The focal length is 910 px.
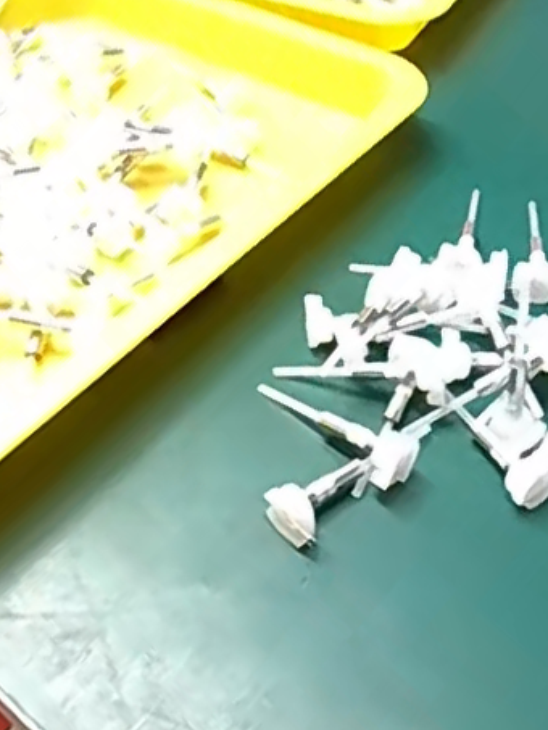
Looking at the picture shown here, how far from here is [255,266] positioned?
0.392 meters

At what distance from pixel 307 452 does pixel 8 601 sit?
109mm

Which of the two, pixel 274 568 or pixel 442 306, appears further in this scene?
pixel 442 306

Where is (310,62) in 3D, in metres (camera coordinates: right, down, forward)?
(0.020, -0.168, 0.501)

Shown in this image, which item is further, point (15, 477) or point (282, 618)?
point (15, 477)

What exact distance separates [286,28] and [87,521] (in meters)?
0.339

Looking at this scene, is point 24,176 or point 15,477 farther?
point 24,176

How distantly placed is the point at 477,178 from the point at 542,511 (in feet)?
0.623

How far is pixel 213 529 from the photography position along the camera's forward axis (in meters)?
0.300

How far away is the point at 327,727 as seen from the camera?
25.9cm

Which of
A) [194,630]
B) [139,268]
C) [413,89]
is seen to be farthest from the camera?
[413,89]

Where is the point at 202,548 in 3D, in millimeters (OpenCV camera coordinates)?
(-23, 59, 296)

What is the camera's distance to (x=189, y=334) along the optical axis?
36.3cm

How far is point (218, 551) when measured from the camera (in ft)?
0.968

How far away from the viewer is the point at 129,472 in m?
0.319

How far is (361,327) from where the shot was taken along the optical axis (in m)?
0.343

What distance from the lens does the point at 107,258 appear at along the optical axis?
396 millimetres

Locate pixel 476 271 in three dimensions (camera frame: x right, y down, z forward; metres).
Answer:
(0.084, -0.039, 0.373)

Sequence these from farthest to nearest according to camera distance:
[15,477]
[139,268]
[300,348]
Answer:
[139,268] → [300,348] → [15,477]

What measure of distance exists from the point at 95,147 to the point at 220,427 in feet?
0.589

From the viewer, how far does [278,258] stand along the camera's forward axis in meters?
0.395

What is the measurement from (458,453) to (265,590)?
0.086m

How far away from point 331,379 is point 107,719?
5.50 inches
